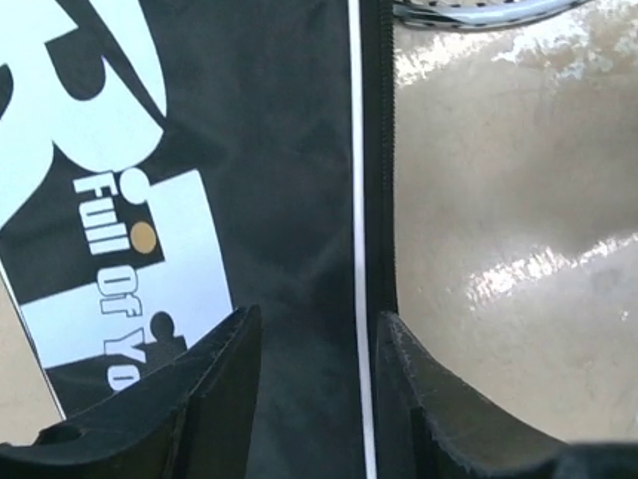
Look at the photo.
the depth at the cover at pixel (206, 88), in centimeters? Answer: Approximately 19.6 centimeters.
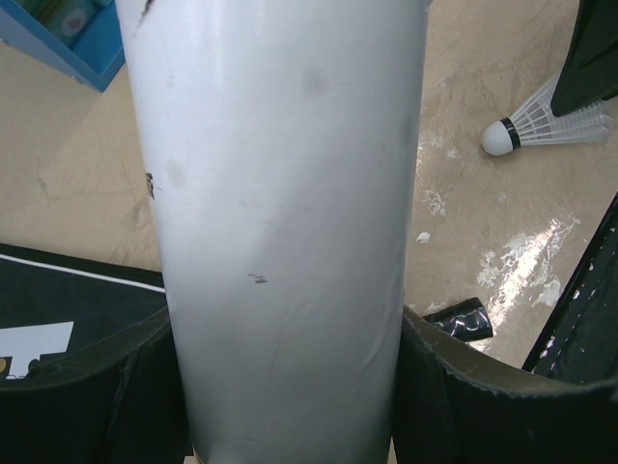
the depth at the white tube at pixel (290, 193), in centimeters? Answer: Approximately 6.6 centimeters.
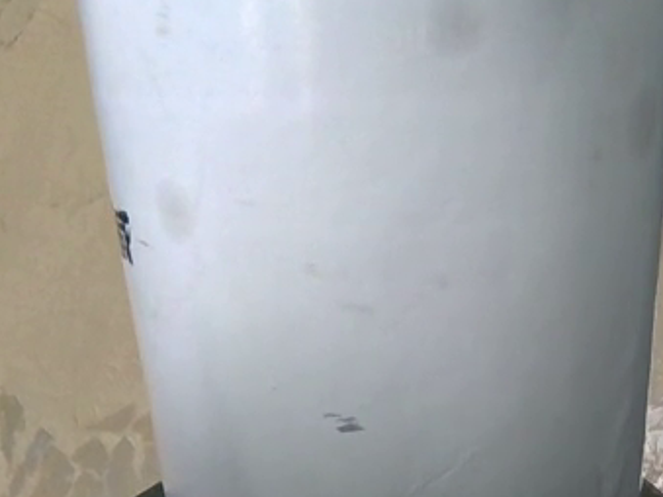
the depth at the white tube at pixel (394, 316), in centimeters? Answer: Approximately 6.7 centimeters.
